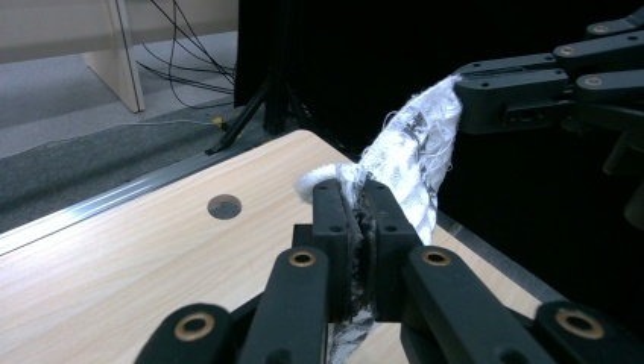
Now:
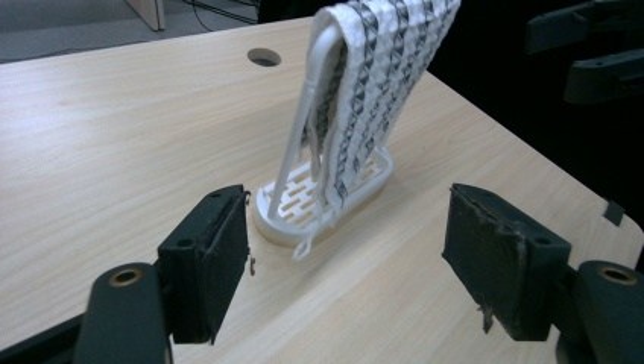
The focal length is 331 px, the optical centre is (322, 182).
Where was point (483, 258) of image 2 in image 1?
on the gripper
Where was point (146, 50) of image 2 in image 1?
[105, 224]
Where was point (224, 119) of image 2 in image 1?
[181, 301]
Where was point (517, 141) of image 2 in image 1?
[479, 263]
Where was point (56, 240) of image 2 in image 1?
out of view
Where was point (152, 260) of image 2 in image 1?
out of view
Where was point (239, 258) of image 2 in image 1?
on the gripper
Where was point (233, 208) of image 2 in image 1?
on the gripper
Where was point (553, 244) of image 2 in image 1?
on the gripper
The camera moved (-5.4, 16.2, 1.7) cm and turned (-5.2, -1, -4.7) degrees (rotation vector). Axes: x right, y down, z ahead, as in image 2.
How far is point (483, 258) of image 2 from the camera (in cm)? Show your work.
Same point in image 1: it moves with the camera, so can't triangulate
Depth ≈ 7.9 cm
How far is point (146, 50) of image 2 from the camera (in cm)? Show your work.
Same point in image 1: (105, 224)
Lens distortion: small
With the camera's turn undone = (105, 224) rotated by (5.2, 1, 4.7) degrees = (113, 176)
Shift in y = 176 − 50 = 126 px
Pixels from centre = 176 − 182 = -6 px
Depth = (focal length × move down − pixels from centre × move ahead) ÷ shift = (331 × 16.2 − (-6) × 1.7) ÷ 126 = (5362.2 − (-10.2)) ÷ 126 = 5372.4 ÷ 126 = 42.6 cm
